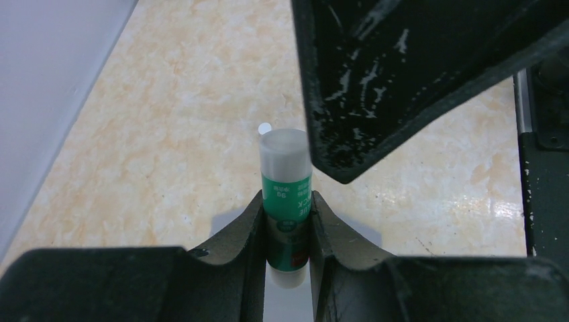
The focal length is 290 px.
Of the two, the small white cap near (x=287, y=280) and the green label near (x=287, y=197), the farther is the small white cap.
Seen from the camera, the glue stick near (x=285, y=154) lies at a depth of four inches.
